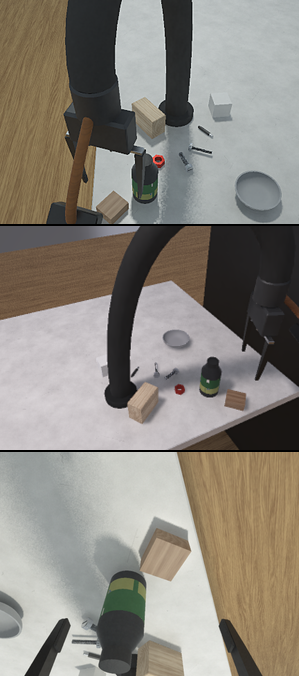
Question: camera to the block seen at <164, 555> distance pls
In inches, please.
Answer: 7.8

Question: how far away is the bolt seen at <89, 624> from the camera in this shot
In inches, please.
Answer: 11.5

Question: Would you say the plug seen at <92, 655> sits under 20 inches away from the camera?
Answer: Yes

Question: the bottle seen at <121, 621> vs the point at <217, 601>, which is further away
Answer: point at <217, 601>

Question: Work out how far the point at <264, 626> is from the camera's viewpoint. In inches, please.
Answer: 71.3

